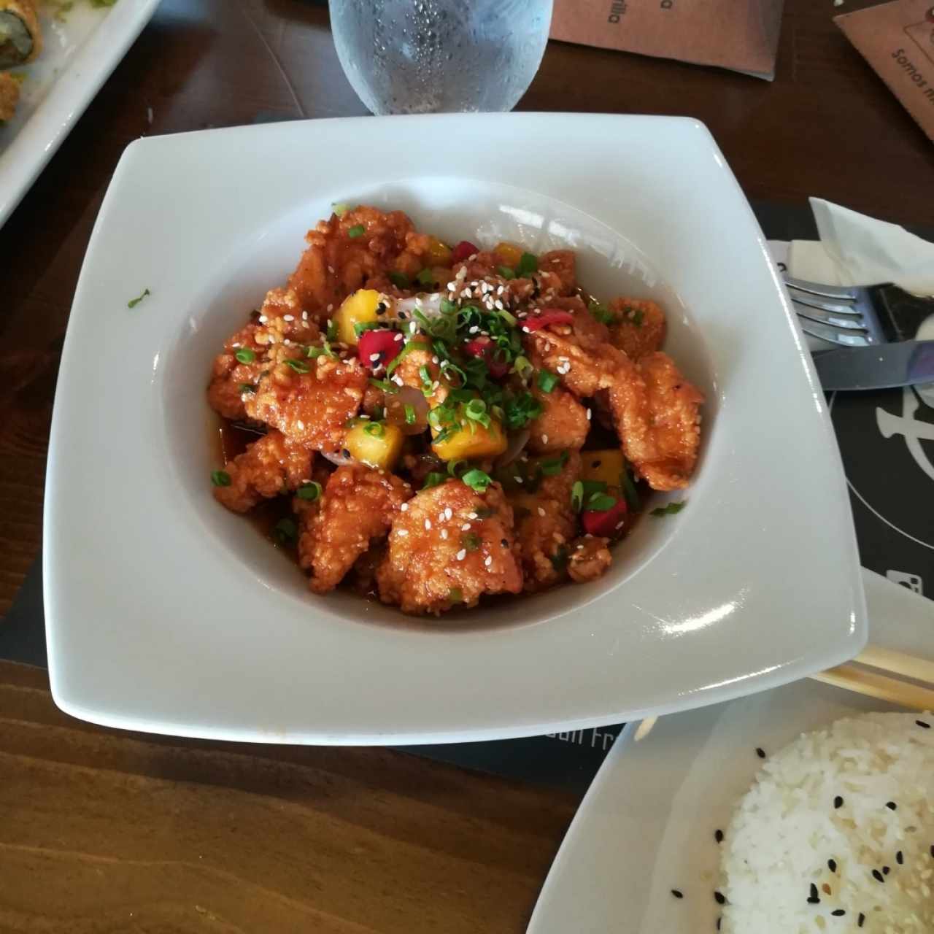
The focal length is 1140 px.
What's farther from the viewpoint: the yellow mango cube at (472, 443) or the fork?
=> The fork.
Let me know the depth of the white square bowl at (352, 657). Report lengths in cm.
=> 31.2 centimeters.
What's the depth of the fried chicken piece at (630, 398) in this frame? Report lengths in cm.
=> 36.0 centimeters.
